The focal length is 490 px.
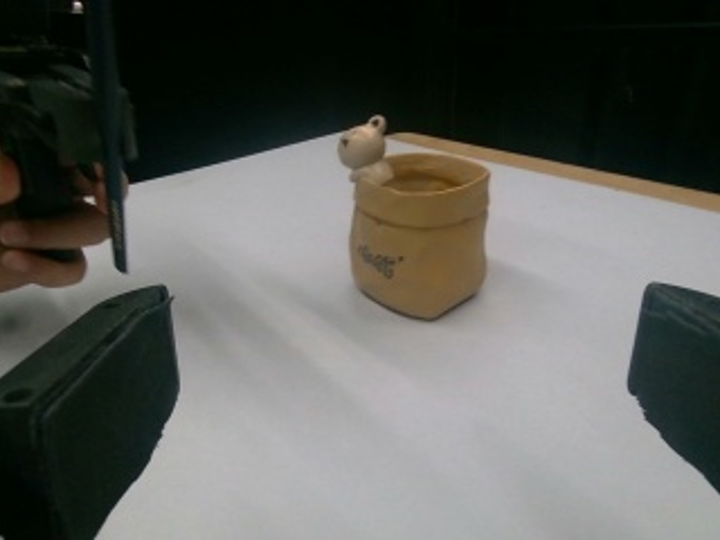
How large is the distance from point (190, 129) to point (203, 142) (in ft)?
0.144

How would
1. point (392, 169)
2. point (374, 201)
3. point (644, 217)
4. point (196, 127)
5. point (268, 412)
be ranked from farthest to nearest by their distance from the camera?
point (196, 127)
point (644, 217)
point (392, 169)
point (374, 201)
point (268, 412)

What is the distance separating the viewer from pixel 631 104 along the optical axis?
149.3cm

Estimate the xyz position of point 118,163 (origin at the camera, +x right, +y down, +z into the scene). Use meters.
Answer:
(-0.090, -0.040, 0.180)

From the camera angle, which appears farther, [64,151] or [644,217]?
[644,217]

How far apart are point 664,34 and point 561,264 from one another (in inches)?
38.49

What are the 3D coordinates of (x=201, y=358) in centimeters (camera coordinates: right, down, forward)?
(-8.7, 4.9, 26.7)

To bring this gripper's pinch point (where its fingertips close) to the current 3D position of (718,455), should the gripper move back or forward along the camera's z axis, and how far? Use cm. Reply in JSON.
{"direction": "back", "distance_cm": 4.0}

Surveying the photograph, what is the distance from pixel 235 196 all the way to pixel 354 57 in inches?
39.30

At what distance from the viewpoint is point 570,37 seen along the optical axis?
1.199m

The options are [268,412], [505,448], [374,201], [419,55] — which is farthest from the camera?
[419,55]

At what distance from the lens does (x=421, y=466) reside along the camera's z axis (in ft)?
0.643

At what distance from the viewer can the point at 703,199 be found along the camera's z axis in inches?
18.17

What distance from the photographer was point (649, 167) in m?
1.785

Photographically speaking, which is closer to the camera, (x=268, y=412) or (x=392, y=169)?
(x=268, y=412)

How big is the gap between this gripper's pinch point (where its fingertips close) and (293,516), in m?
0.113

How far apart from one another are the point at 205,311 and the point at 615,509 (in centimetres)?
24.1

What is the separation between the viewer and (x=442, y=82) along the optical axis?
1531 mm

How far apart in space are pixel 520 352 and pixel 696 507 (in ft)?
0.323

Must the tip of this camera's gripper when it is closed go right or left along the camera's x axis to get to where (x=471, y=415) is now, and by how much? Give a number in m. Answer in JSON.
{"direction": "right", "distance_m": 0.042}

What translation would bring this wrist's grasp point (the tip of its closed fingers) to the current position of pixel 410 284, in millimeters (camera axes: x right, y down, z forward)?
(20, 2, 161)

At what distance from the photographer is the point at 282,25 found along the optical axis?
1158mm

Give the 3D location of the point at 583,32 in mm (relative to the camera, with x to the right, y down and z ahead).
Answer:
(537, -570, 1168)

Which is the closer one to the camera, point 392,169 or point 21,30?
point 21,30

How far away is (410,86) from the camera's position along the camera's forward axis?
1557 millimetres

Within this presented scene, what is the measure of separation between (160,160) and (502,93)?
1064mm

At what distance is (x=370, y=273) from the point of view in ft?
0.957
